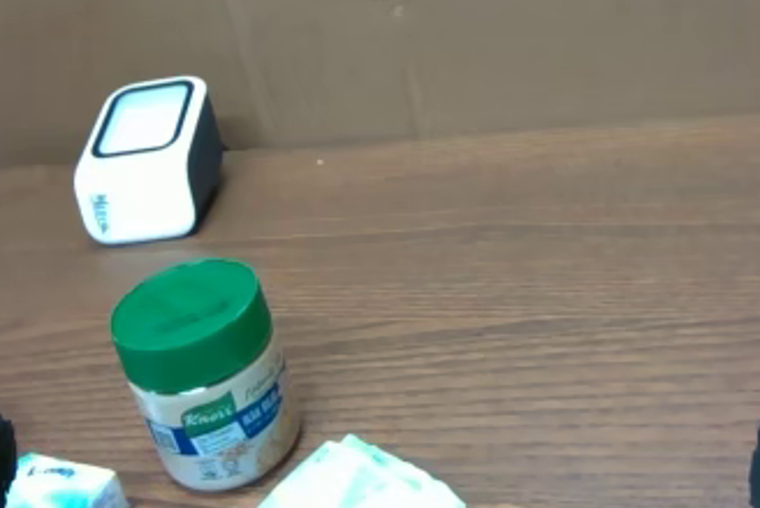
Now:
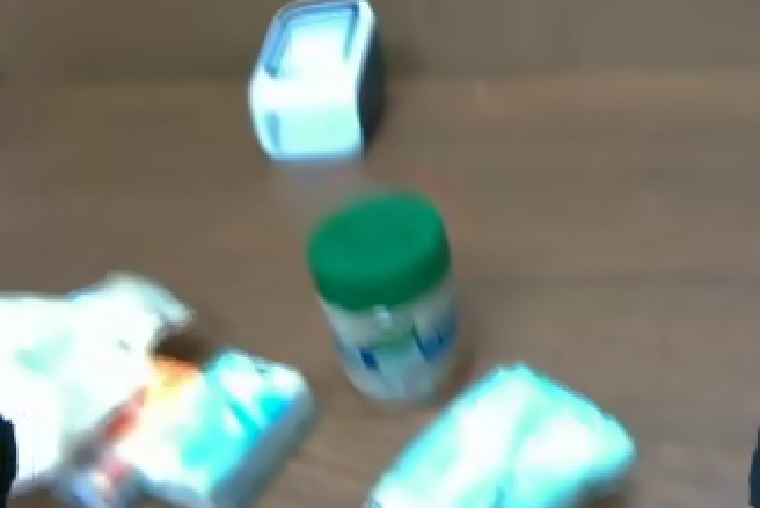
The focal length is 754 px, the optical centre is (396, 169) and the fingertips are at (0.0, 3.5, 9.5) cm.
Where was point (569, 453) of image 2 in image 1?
out of view
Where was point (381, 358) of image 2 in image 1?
[197, 440]
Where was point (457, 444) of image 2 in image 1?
out of view
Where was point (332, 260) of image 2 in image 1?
[139, 337]
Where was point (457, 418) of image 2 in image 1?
[280, 498]
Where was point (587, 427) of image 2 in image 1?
[417, 493]
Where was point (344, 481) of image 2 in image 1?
out of view
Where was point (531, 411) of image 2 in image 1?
[359, 482]
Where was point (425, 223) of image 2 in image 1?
[241, 291]
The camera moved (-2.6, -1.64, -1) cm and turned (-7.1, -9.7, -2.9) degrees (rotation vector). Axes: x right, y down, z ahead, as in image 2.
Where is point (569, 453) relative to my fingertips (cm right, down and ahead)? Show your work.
In image 1: out of view, so can't triangulate
Estimated depth ≈ 28.7 cm
Right of the camera = (x − centre x) × depth / focal length = (569 − 396) × 28.7 / 754 = 6.6 cm
Down from the camera = (y − centre y) × depth / focal length = (453 − 169) × 28.7 / 754 = 10.8 cm
Offset = (right, down, depth) − fingertips = (6.6, 10.8, 28.7) − (0.0, 3.5, 9.5) = (6.6, 7.3, 19.2) cm
Between the fingers? no
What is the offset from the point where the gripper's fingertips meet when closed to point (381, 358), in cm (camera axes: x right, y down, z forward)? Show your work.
In image 1: (197, 440)
Lens distortion: small
With the camera's turn undone = (197, 440) rotated by (7.1, 9.7, 2.9) degrees = (323, 325)
Parallax in x = 323 − 381 = -58 px
Pixels from centre = 323 − 396 = -73 px
Depth = (focal length × move right − pixels from centre × move ahead) / parallax = (754 × (-2.6) − (-73) × (-1)) / (-58) = (-1960.4 − 73) / (-58) = -2033.4 / (-58) = 35.1 cm
Right of the camera = (x − centre x) × depth / focal length = (381 − 396) × 35.1 / 754 = -0.7 cm
Down from the camera = (y − centre y) × depth / focal length = (358 − 169) × 35.1 / 754 = 8.8 cm
Offset = (right, down, depth) − fingertips = (-0.7, 8.8, 35.1) − (0.0, 3.5, 9.5) = (-0.7, 5.3, 25.6) cm
Between the fingers? no
